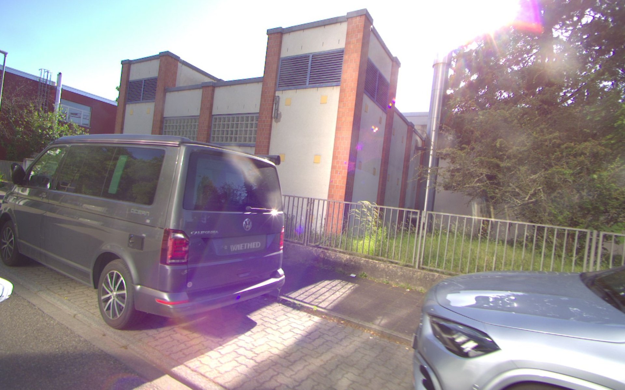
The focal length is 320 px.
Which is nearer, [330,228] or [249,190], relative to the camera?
[249,190]

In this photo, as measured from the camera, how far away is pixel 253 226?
11.9ft

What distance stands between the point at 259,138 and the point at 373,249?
5224mm

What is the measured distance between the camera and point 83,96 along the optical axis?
102 ft

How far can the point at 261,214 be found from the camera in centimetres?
372

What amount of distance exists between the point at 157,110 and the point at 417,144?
36.7 feet

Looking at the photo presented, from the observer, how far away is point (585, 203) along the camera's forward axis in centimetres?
692

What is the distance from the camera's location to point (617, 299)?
82.6 inches

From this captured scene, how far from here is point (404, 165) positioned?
43.2 ft

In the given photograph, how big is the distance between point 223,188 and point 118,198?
3.69 feet

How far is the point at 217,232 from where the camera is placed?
3170 millimetres

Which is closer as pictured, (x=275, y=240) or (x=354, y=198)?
(x=275, y=240)

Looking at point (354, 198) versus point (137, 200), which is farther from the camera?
point (354, 198)

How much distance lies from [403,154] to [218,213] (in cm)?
1090

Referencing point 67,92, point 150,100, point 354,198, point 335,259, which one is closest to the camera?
point 335,259

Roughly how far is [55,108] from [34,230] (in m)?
30.5

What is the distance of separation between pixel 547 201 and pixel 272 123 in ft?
25.2

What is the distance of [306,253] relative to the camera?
712cm

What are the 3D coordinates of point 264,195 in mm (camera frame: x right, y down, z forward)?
(-584, -94, 3795)

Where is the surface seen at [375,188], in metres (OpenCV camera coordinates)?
(2.00, -0.47, 10.54)

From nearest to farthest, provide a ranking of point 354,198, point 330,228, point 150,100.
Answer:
1. point 330,228
2. point 354,198
3. point 150,100

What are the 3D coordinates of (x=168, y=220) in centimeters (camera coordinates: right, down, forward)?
(-130, 15, 288)

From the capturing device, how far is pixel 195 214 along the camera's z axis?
119 inches
